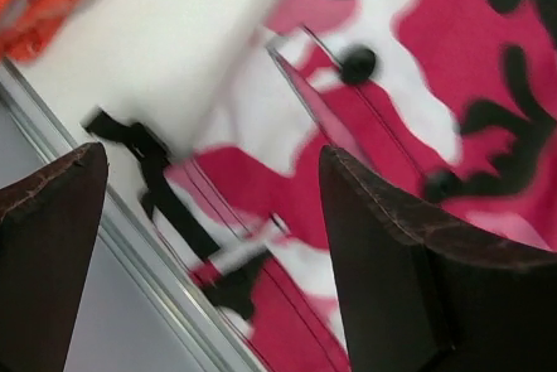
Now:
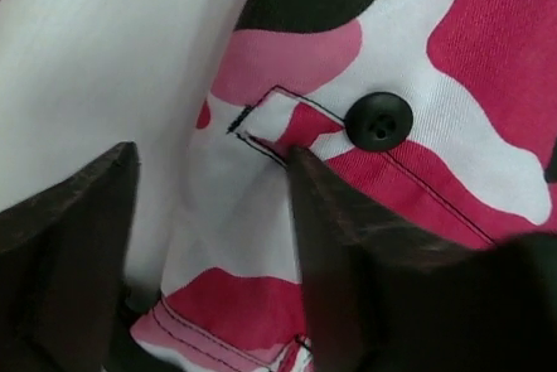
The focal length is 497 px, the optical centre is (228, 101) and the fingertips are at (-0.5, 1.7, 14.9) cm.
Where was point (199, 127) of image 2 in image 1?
[249, 45]
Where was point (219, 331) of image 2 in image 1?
[222, 188]
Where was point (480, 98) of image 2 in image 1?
[420, 64]
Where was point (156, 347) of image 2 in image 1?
[178, 187]
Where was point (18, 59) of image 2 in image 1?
out of view
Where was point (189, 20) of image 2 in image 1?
out of view
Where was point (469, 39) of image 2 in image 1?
[418, 25]
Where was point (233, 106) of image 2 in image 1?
[272, 32]
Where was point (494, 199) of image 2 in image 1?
[420, 133]
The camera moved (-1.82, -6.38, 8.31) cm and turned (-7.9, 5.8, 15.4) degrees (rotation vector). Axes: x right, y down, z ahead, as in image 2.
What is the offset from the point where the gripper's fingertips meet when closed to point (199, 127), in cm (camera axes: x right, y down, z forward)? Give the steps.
Same point in image 1: (249, 45)
Lens distortion: small
Corrected for the turn = (249, 45) rotated by (7.9, -5.8, -15.4) degrees = (174, -22)
Disparity in y = -22 - 127 = -149 px
Pixels from centre = -22 - 101 = -123 px
Depth = (focal length * move down - pixels from centre * move ahead) / disparity = (497 * (-6.38) - (-123) * 8.31) / (-149) = (-3170.86 - (-1022.13)) / (-149) = -2148.73 / (-149) = 14.4 cm
Right of the camera = (x - centre x) * depth / focal length = (199 - 228) * 14.4 / 497 = -0.8 cm
Down from the camera = (y - centre y) * depth / focal length = (127 - 101) * 14.4 / 497 = 0.8 cm
Offset = (right, down, depth) - fingertips = (-0.8, 0.8, 14.4) - (-0.5, 1.7, 14.9) = (-0.3, -0.9, -0.5) cm
Between the fingers? maybe
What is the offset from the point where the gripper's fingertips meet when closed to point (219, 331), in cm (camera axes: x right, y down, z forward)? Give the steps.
Same point in image 1: (222, 188)
Lens distortion: small
Corrected for the turn = (222, 188) rotated by (7.9, -5.8, -15.4) degrees = (186, 125)
Disparity in y = 125 - 331 = -206 px
Pixels from centre = 125 - 101 = 24 px
Depth = (focal length * move down - pixels from centre * move ahead) / disparity = (497 * (-6.38) - 24 * 8.31) / (-206) = (-3170.86 - 199.44) / (-206) = -3370.3 / (-206) = 16.4 cm
Right of the camera = (x - centre x) * depth / focal length = (219 - 228) * 16.4 / 497 = -0.3 cm
Down from the camera = (y - centre y) * depth / focal length = (331 - 101) * 16.4 / 497 = 7.6 cm
Offset = (right, down, depth) - fingertips = (-0.3, 7.6, 16.4) - (-0.5, 1.7, 14.9) = (0.2, 5.9, 1.5) cm
Between the fingers? no
